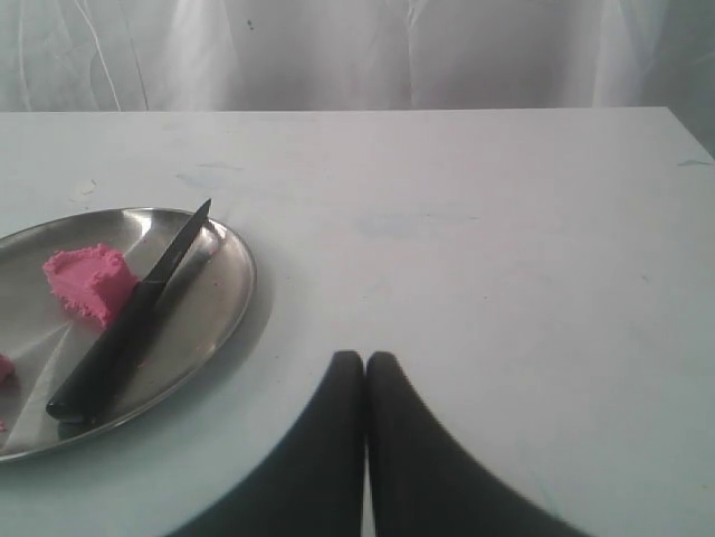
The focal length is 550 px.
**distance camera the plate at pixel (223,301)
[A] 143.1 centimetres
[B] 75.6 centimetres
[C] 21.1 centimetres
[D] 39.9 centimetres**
D

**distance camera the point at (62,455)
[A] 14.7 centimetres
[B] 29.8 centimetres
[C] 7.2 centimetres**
B

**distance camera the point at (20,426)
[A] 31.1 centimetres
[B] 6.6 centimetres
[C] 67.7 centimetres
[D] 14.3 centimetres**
A

